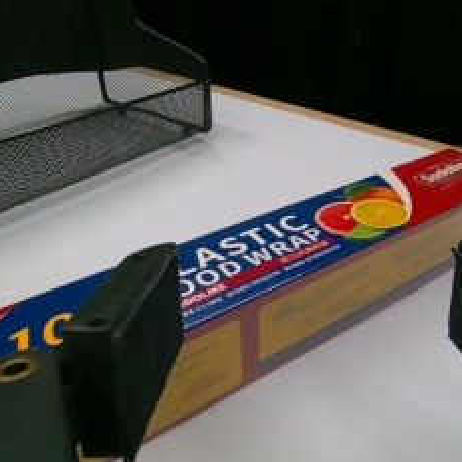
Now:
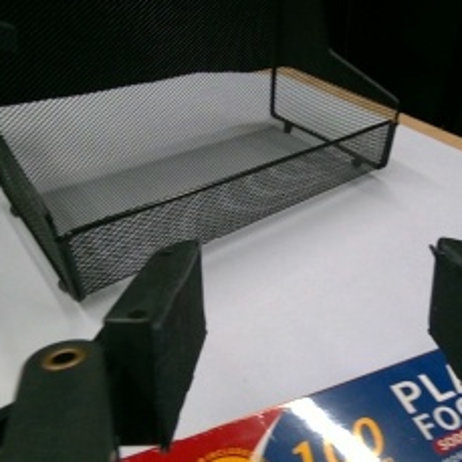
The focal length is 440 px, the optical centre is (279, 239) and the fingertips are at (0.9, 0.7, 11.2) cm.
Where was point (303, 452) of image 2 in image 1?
[21, 337]
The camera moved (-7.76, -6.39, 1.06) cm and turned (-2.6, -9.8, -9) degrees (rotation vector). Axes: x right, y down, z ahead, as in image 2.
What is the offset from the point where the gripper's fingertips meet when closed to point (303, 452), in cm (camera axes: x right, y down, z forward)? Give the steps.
Same point in image 1: (21, 337)
Lens distortion: small
Corrected for the turn = (21, 337) rotated by (2.6, 9.8, 9) degrees = (106, 277)
Disparity in x = 106 - 303 = -197 px
Pixels from centre = 106 - 279 = -173 px
Depth = (focal length · move right - pixels from centre · move ahead) / disparity = (440 · (-7.76) - (-173) · 1.06) / (-197) = (-3414.4 - (-183.38)) / (-197) = -3231.02 / (-197) = 16.4 cm
Right of the camera = (x - centre x) · depth / focal length = (303 - 279) · 16.4 / 440 = 0.9 cm
Down from the camera = (y - centre y) · depth / focal length = (452 - 239) · 16.4 / 440 = 7.9 cm
Offset = (right, down, depth) - fingertips = (0.9, 7.9, 16.4) - (0.9, 0.7, 11.2) = (0.0, 7.2, 5.2) cm
Is that point where the fingertips would close? no
